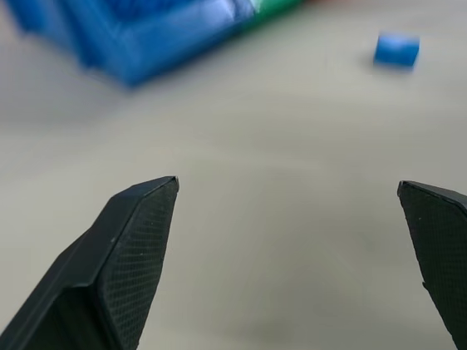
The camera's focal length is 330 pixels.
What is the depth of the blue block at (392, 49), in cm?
24.4
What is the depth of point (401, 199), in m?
0.101
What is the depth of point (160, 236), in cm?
8.5
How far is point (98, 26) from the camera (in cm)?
21.5
